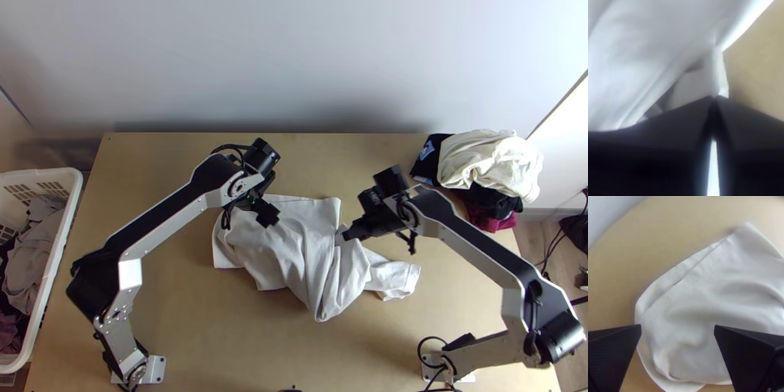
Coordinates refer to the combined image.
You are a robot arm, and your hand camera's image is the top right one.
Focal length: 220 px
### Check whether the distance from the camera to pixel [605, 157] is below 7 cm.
Yep

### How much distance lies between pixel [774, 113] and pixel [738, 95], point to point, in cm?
3.5 cm

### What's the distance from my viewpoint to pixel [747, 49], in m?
0.183 m

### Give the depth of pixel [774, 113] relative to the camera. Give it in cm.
17.8 cm

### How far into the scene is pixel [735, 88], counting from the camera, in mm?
191 mm

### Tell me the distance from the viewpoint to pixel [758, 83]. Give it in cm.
18.2 cm

